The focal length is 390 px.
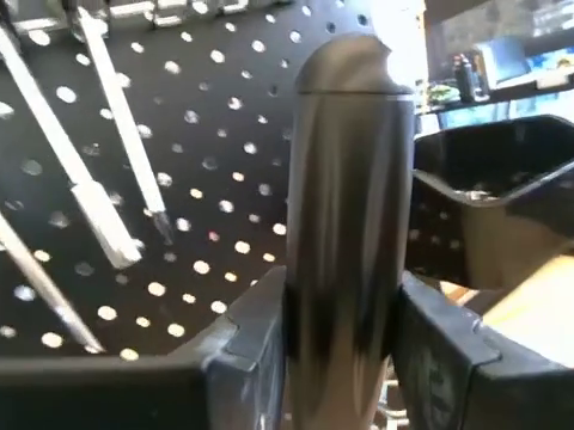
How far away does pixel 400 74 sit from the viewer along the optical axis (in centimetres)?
7.7

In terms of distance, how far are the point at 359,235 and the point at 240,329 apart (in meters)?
0.03

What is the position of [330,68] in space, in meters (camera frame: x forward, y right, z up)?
(0.076, 0.009, 0.029)

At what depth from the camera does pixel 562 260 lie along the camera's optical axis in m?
0.51

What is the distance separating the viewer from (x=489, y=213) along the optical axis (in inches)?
5.81

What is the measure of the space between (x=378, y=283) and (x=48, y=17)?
176 mm

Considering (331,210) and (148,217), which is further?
(148,217)

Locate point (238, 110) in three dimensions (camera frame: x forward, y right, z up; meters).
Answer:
(0.211, -0.026, 0.057)

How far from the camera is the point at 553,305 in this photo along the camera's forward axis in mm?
438

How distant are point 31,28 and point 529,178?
0.25m

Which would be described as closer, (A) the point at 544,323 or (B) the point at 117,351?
(B) the point at 117,351

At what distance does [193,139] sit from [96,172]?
49 mm

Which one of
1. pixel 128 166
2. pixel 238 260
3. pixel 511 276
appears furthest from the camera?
pixel 238 260

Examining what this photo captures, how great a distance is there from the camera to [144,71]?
188 millimetres

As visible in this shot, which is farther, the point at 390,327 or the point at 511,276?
the point at 511,276

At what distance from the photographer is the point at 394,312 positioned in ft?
0.29

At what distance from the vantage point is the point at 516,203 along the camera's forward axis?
0.15 metres

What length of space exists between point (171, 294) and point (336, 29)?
0.18 m

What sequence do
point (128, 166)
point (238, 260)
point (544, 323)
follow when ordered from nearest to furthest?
point (128, 166) → point (238, 260) → point (544, 323)

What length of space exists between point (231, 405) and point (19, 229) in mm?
167

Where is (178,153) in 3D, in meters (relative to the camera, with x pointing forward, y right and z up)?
(0.199, -0.055, 0.031)

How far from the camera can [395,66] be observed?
0.08 meters

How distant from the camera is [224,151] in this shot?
0.21m
